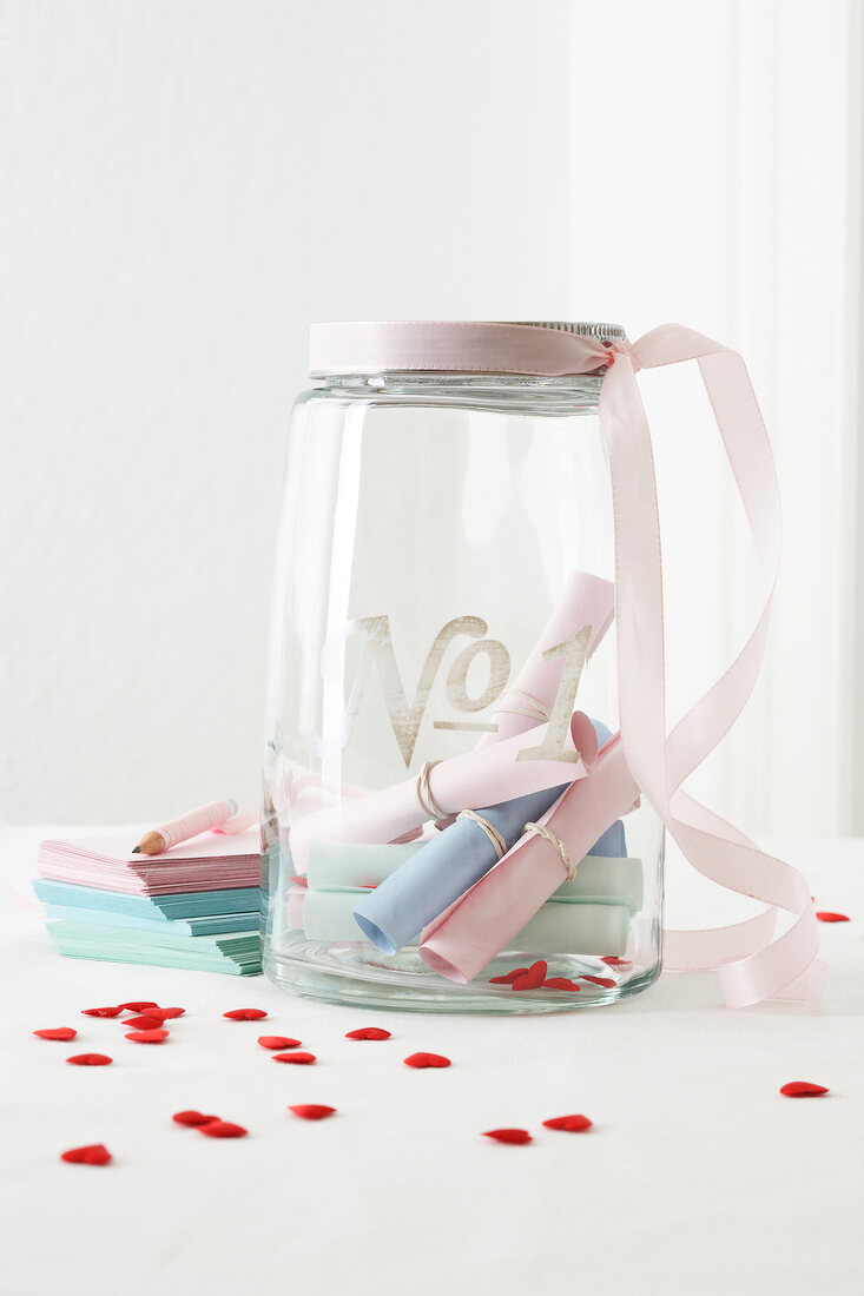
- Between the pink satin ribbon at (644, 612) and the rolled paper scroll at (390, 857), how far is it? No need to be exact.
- 0.10 metres
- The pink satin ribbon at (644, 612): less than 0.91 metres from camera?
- yes
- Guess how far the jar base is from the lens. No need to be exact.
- 0.67 metres
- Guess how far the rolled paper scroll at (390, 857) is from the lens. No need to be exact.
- 0.67 metres
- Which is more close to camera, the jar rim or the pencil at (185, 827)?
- the jar rim
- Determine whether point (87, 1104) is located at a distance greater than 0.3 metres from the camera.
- yes
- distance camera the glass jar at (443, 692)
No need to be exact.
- 0.67 metres
